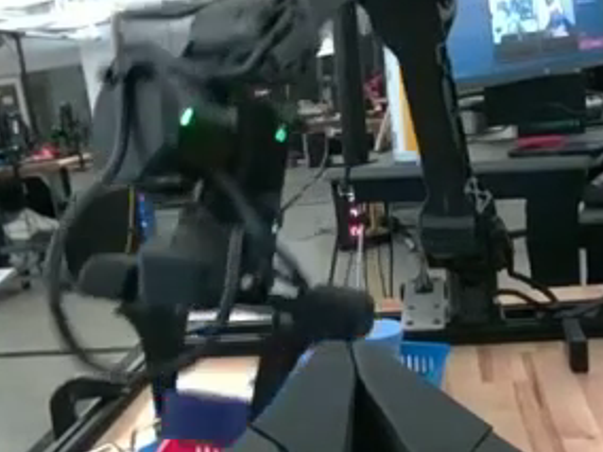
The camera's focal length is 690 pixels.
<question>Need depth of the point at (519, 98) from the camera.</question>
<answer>In camera coordinates, the point at (519, 98) has a depth of 1.170 m.</answer>
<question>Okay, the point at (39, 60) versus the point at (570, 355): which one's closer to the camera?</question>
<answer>Between the point at (570, 355) and the point at (39, 60), the nearer to the camera turns out to be the point at (570, 355).</answer>
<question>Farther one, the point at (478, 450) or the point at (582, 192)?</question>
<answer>Between the point at (478, 450) and the point at (582, 192), the more distant from the lens is the point at (582, 192).</answer>
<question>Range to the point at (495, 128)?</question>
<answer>Relative to the camera, the point at (495, 128) sits at a depth of 1.184 m.</answer>
